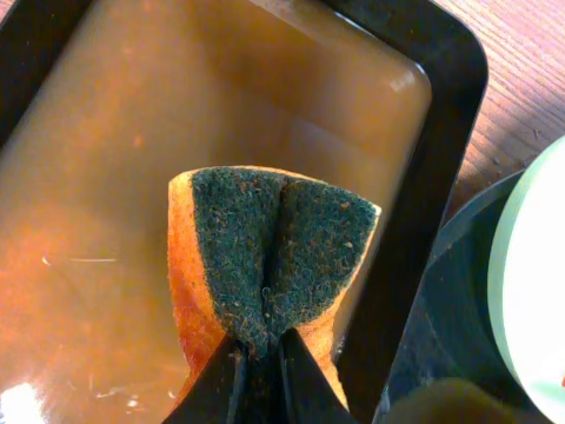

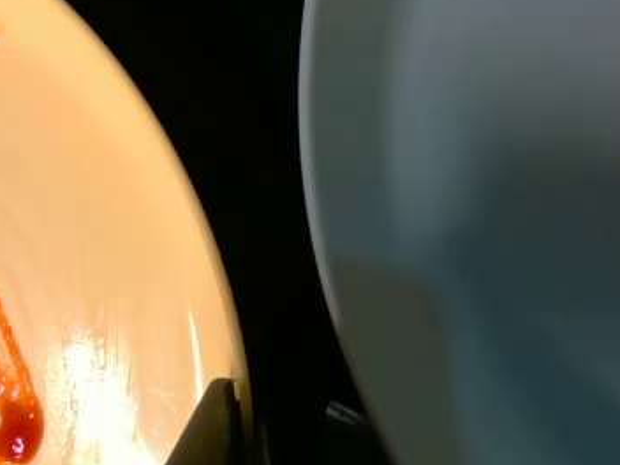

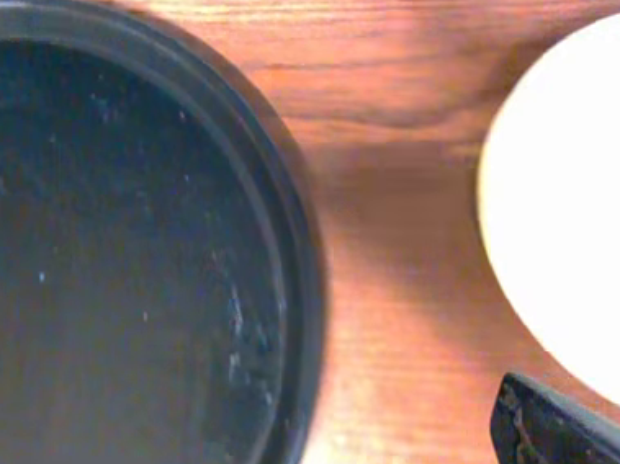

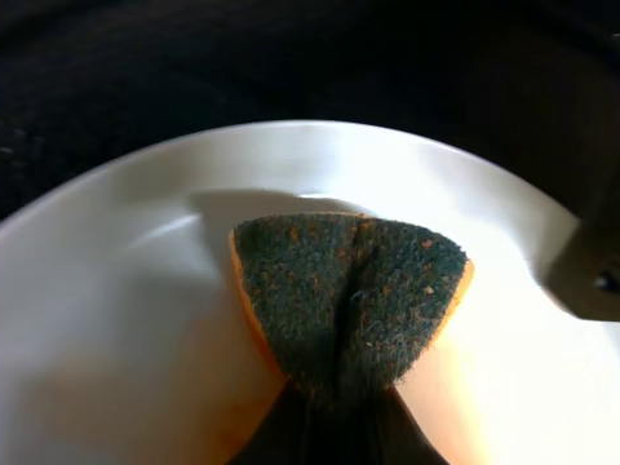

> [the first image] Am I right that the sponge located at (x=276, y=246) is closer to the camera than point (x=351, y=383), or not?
Yes.
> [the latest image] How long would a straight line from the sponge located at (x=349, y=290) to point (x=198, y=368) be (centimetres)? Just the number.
4.4
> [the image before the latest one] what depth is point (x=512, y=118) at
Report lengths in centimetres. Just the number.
26.5
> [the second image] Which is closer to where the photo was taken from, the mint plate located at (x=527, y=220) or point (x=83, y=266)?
mint plate located at (x=527, y=220)
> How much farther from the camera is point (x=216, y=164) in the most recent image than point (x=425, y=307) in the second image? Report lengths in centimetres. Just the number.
2.4
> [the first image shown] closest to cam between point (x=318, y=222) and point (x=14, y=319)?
point (x=318, y=222)
